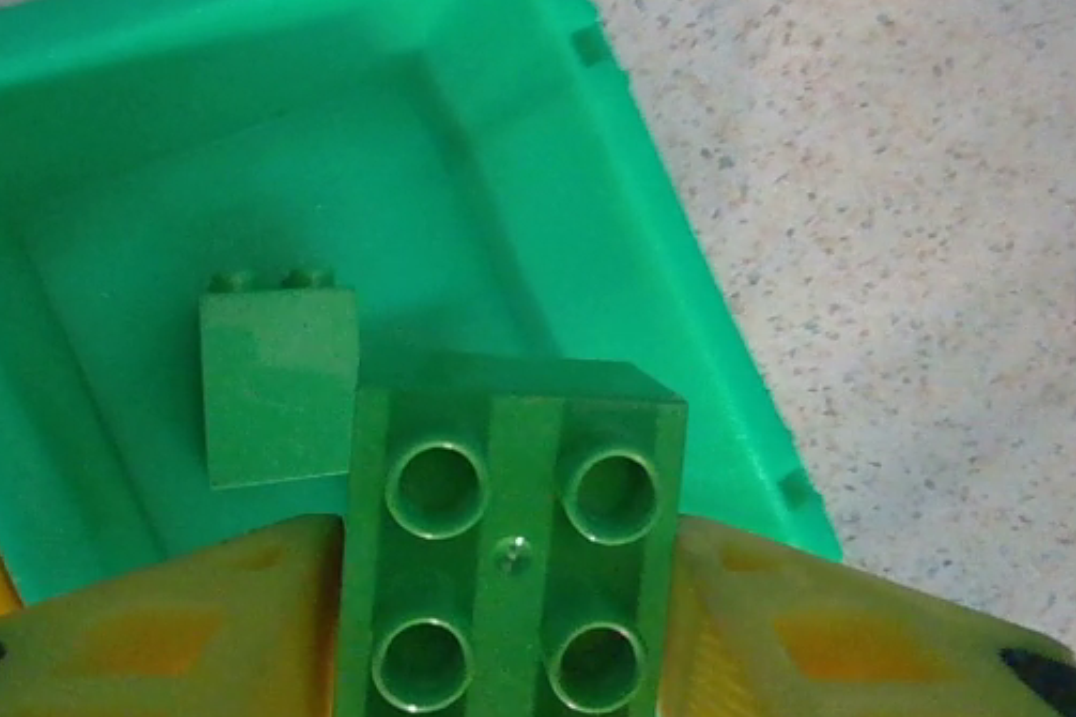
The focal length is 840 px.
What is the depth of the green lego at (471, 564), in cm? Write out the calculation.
Real span ≈ 3.1 cm
Opposite edges: (344, 556), (669, 578)
Span in pixels = √((669 - 344)² + (578 - 556)²) = 326 px
Distance from the camera = focal length × real span / span in pixels = 840 × 3.1 / 326 = 8.0 cm
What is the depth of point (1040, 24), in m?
0.300
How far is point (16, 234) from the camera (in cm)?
17.8
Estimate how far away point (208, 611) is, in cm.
6.9
